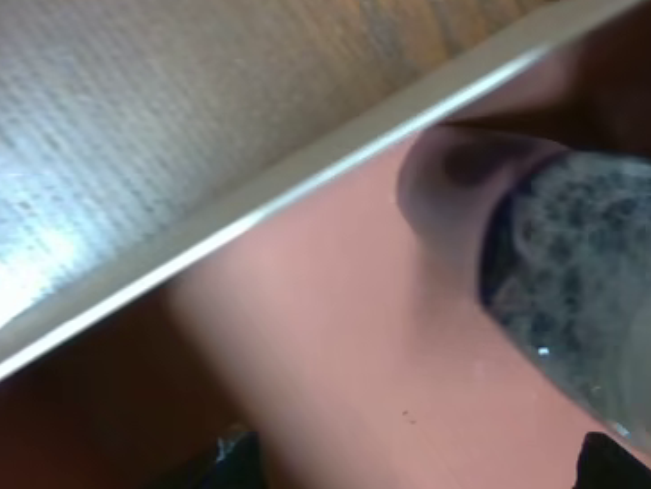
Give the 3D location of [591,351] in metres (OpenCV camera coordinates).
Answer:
(0.046, 0.018, 0.094)

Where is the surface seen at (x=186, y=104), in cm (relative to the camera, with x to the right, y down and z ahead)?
(-3.9, -4.0, 17.8)

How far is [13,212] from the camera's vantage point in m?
0.182

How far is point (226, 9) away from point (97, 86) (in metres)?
0.042

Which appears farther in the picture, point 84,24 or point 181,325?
point 181,325

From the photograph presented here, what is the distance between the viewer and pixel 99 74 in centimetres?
17.5

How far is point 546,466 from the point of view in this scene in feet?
0.697

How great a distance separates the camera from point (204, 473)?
0.081 m

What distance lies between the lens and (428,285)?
194 millimetres

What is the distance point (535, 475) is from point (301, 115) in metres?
0.159

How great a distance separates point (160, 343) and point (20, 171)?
0.064 meters

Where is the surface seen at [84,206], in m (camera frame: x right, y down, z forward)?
(-0.070, -0.011, 0.183)

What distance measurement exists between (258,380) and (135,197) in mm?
70

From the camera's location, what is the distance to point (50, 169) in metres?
0.180

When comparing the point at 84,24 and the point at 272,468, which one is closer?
the point at 84,24

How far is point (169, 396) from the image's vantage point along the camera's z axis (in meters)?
0.197

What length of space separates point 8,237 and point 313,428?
112 mm

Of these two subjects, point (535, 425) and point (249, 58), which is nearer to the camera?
point (249, 58)

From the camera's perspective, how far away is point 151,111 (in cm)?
17.8

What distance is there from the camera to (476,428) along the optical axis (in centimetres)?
20.7
